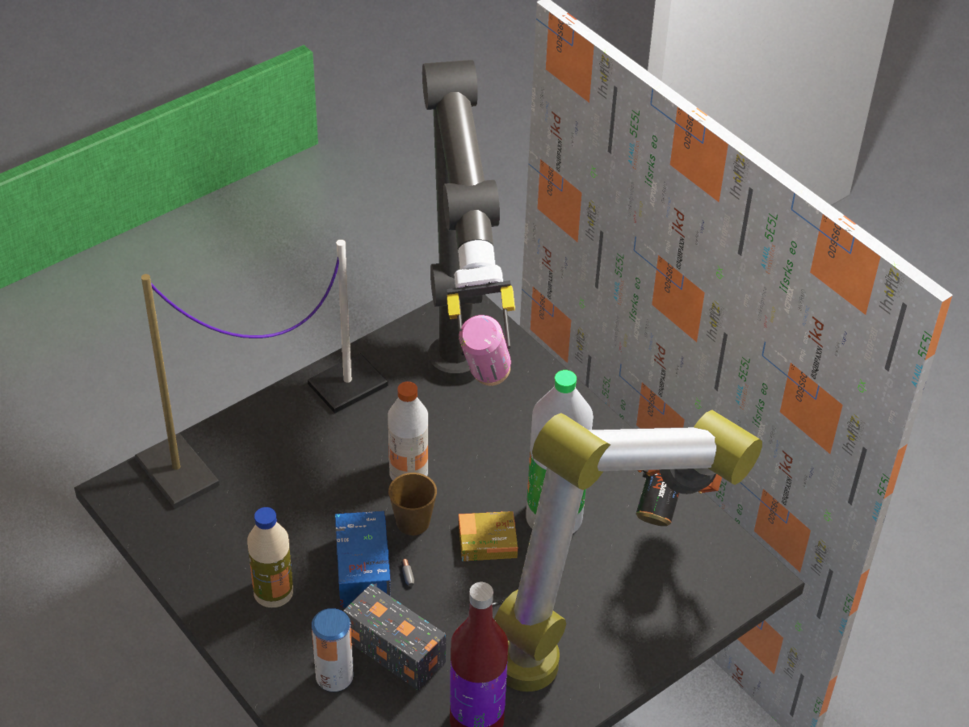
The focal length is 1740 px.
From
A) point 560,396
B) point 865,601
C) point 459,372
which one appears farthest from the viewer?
point 865,601

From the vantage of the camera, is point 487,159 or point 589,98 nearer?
point 589,98

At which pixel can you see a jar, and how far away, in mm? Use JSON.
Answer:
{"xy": [485, 350], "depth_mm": 2401}

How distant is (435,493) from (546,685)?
0.341m

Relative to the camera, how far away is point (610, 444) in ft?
7.278

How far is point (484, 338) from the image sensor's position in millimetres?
2406

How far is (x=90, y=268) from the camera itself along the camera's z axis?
391.7 centimetres

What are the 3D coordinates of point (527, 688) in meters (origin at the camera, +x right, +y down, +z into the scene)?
(0.061, 0.459, 2.455)

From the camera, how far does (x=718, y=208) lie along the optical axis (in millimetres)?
2591

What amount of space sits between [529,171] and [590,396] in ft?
1.354

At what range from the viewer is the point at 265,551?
2463mm

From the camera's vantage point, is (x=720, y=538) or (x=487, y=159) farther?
(x=487, y=159)

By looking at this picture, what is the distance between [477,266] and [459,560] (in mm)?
453

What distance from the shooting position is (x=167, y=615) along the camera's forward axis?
326.8 centimetres

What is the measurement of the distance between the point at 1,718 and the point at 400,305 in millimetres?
1266

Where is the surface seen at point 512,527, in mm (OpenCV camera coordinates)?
(42, 249, 2635)

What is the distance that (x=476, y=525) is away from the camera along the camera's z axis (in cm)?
263.6

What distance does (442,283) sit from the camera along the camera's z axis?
8.949ft
